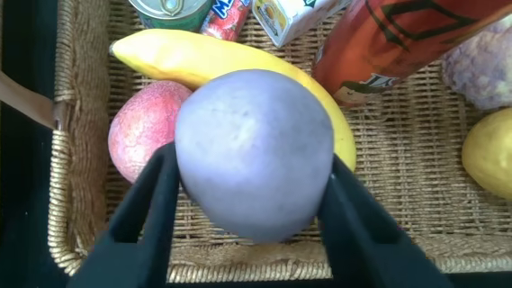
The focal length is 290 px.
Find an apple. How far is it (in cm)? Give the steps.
Pixel: (139, 130)
Edge pixels: (112, 160), (183, 85)
Span in the image = √((183 - 112)² + (160 - 85)²) = 103 px
Physical span ≈ 6.3 cm
Distance = focal length × physical span / span in the image = 290 × 6.3 / 103 = 17.7 cm
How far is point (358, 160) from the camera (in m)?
0.232
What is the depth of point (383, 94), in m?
0.240
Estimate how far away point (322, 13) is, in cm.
22.0
